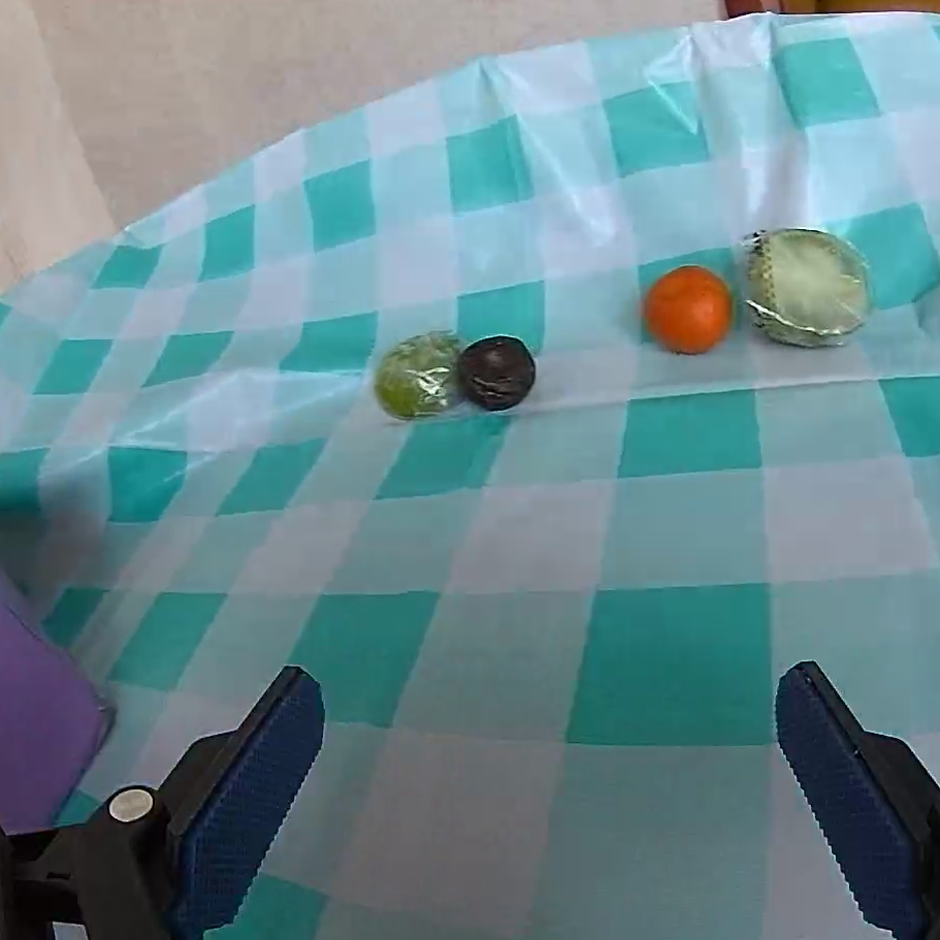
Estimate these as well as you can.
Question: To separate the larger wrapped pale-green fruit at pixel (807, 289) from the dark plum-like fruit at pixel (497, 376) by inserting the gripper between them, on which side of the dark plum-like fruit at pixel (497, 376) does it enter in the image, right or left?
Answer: right

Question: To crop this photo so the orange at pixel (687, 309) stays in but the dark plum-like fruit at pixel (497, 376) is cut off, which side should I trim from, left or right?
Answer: left

